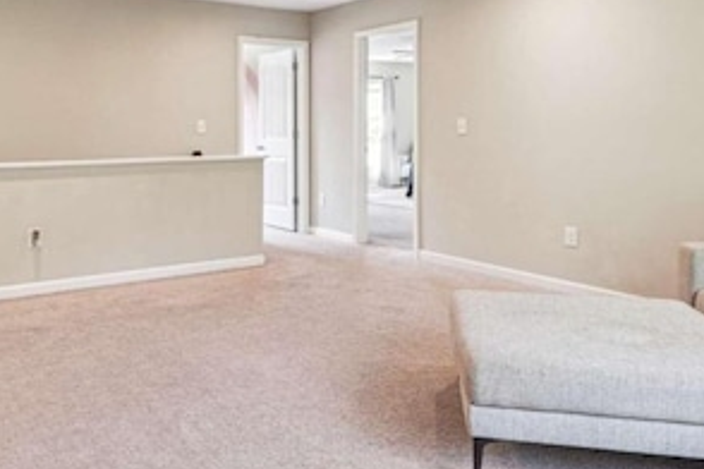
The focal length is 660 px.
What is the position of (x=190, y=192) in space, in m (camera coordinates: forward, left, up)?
(5.04, 1.27, 0.34)

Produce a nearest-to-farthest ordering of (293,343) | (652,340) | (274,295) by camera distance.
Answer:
(652,340) → (293,343) → (274,295)

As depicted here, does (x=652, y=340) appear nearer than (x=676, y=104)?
Yes

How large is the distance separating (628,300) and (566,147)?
205 cm

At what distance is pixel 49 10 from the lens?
17.0 feet

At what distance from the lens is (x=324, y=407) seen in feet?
9.48

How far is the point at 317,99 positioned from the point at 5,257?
360cm

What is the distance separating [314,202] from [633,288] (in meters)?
3.42

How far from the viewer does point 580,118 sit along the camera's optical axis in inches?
181

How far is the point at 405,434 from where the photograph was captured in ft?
8.83

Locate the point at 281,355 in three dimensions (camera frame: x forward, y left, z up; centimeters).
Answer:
(348, 38, -59)

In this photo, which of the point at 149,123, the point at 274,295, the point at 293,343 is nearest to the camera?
the point at 293,343

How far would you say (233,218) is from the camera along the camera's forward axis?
17.4 ft

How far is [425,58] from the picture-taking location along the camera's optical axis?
5.60 metres

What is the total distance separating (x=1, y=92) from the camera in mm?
5087

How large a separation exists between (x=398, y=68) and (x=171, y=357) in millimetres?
8867

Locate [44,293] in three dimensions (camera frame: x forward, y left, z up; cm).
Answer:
(444, 212, -39)

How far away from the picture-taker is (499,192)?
5.21 meters

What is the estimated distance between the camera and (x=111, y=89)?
565 centimetres

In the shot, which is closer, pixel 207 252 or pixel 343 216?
pixel 207 252

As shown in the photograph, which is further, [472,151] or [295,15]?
[295,15]

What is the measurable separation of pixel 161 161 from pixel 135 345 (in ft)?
5.79

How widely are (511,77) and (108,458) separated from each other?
3827mm
